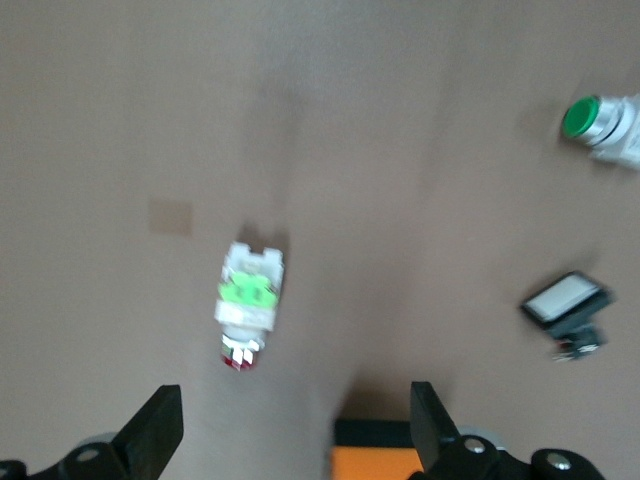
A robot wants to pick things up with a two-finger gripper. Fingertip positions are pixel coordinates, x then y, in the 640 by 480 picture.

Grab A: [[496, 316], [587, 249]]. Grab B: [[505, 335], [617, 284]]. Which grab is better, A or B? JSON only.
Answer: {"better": "B", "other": "slips"}

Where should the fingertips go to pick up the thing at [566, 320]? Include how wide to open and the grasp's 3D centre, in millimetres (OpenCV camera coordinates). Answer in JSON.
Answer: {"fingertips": [[517, 336], [600, 266]], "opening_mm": 77, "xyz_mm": [173, 42, 282]}

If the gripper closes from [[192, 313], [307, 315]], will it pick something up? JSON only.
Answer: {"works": true}

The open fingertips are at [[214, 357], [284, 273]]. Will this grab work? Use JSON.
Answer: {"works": false, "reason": "finger_hits_object"}

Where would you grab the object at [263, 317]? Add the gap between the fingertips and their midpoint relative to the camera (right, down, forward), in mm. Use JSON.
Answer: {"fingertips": [[208, 297], [292, 308]], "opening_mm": 59, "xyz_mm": [-50, 41, 269]}

